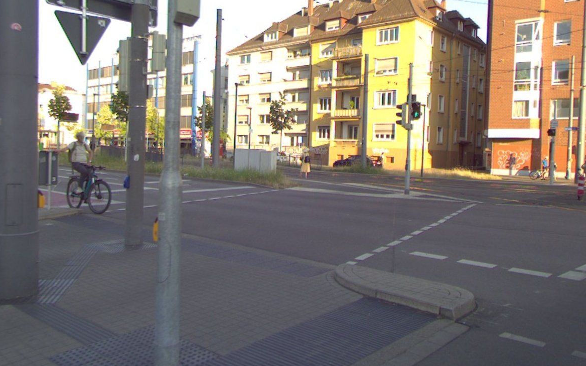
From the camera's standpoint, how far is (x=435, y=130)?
54.4m

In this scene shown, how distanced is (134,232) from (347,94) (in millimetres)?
52877

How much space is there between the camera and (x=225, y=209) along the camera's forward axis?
12191 mm

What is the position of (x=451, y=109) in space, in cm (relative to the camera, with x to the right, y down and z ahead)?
(1772, -798, 5713)

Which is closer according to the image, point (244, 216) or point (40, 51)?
point (40, 51)

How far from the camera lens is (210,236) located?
8.40 m

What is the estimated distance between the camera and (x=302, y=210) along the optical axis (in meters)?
12.3

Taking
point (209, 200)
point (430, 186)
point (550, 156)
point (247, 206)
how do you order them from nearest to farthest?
point (247, 206), point (209, 200), point (430, 186), point (550, 156)

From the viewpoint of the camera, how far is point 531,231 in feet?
33.9

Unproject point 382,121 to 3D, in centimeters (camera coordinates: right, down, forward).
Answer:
(933, -627, 5312)

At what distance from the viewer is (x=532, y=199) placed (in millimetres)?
16677

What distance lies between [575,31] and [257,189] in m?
37.6

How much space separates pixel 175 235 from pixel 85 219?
2643mm

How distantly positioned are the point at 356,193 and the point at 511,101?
3383 centimetres

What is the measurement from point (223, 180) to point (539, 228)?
1281cm

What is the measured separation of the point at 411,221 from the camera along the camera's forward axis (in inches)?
432

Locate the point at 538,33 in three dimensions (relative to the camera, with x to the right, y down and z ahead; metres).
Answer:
(20.90, -12.31, 43.78)

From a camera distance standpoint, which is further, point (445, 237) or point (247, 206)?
point (247, 206)

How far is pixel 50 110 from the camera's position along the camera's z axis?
37.2m

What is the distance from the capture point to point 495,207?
1400 centimetres

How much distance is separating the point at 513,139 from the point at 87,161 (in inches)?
1679

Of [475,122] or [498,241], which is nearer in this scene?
[498,241]

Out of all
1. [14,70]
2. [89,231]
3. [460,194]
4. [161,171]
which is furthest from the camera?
[161,171]
